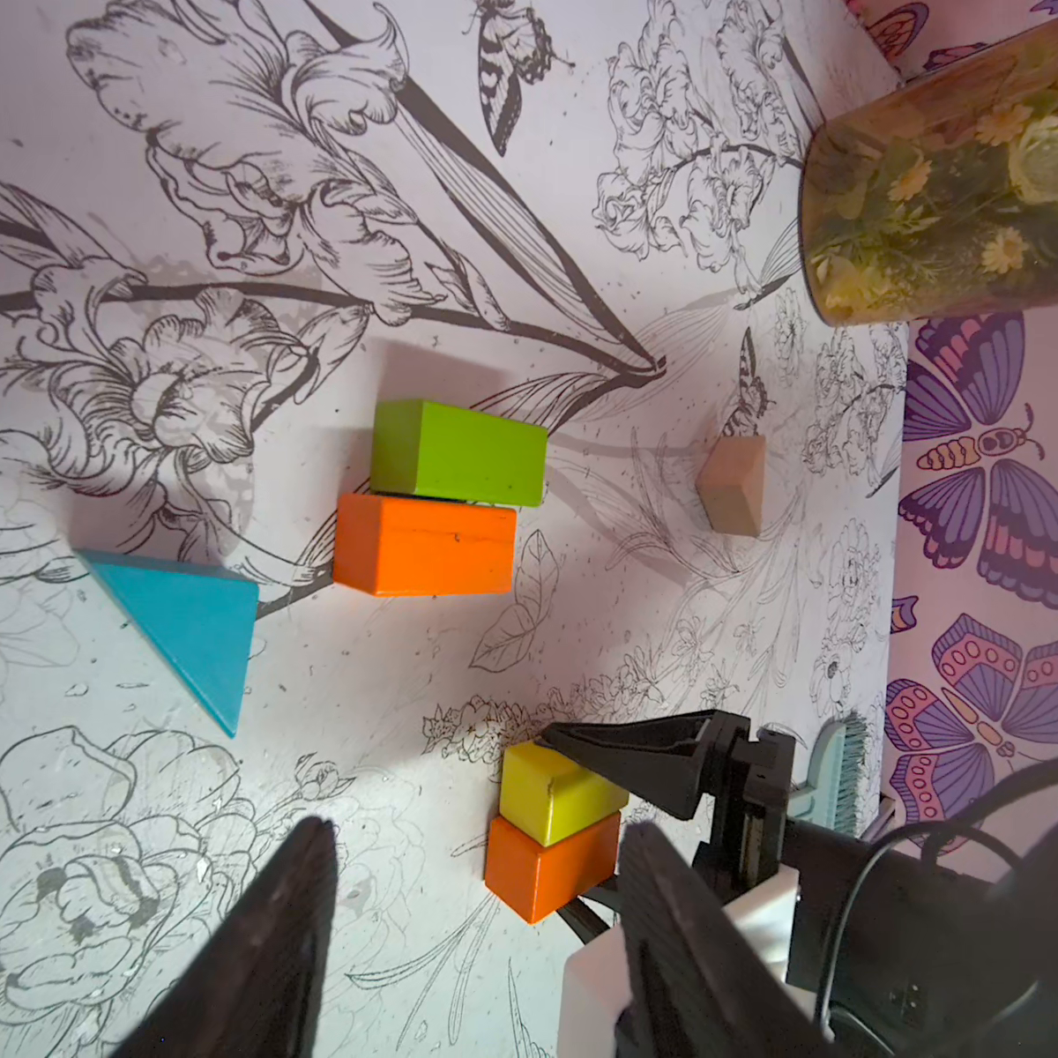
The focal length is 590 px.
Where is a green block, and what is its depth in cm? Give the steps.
Pixel: (457, 452)
Edge pixels: (373, 444), (545, 462)
Apparent span = √((545 − 373)² + (462 − 444)²) = 173 px
True span ≈ 6.6 cm
Distance from the camera = focal length × true span ÷ apparent span = 590 × 6.6 ÷ 173 = 22.5 cm
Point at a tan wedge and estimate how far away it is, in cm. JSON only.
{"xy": [733, 483], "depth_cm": 34.9}
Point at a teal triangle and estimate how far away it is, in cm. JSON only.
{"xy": [183, 622], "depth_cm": 15.1}
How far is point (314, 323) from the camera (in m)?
0.199
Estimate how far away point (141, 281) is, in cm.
16.5
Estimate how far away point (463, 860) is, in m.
0.260
